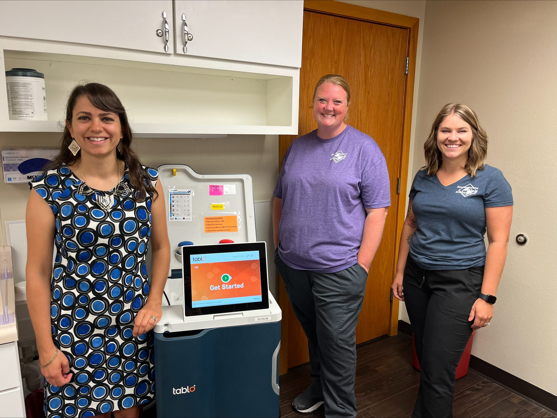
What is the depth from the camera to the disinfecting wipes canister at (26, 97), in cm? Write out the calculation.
Opposite edges: (26, 68), (26, 119)
Actual span across the view ≈ 17.0 cm
Span in pixels = 119 - 68 = 51 px
Focal length ≈ 400 px
Distance = focal length * actual span / span in pixels = 400 * 17.0 / 51 = 133.3 cm
